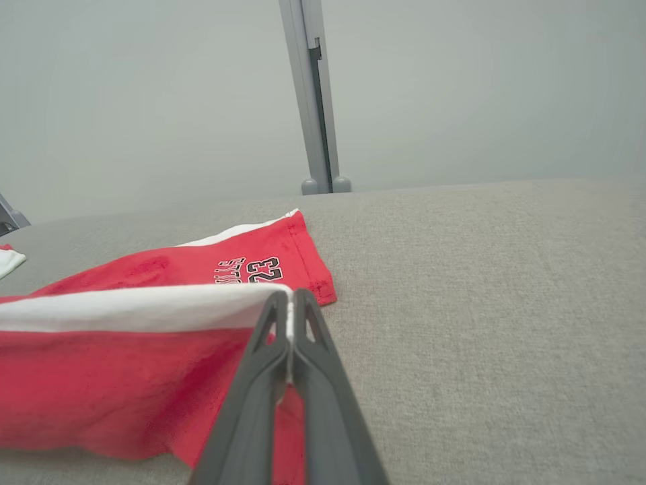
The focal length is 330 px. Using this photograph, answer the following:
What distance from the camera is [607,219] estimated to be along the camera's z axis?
0.324 m

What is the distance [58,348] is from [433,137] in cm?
69.0

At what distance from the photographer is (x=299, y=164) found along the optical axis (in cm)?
76.1

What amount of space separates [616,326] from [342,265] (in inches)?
7.53

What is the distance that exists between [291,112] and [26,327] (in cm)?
64.4

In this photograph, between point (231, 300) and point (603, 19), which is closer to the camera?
point (231, 300)

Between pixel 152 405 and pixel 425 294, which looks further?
pixel 425 294

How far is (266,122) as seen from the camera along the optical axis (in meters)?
0.712

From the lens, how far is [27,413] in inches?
5.28

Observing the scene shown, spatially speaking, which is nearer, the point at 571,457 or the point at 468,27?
the point at 571,457

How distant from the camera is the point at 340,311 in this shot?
257 millimetres

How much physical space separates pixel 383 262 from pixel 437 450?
15.6 centimetres

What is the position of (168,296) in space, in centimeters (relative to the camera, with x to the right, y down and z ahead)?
(-5.9, 2.0, 12.0)

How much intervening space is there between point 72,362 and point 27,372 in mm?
26

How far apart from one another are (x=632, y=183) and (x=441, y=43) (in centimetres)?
36.5

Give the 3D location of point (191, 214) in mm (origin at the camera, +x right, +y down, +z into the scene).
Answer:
(-183, -39, 450)

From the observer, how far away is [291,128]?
2.342 ft

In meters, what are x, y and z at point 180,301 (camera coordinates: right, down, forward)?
(-0.053, 0.022, 0.119)

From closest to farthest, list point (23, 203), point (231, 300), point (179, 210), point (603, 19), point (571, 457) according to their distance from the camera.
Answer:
1. point (231, 300)
2. point (571, 457)
3. point (179, 210)
4. point (603, 19)
5. point (23, 203)

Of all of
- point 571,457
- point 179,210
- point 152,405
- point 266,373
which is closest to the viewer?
point 266,373

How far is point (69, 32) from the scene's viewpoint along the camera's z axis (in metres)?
0.643

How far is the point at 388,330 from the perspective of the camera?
0.238 meters

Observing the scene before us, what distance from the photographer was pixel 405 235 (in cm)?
33.3
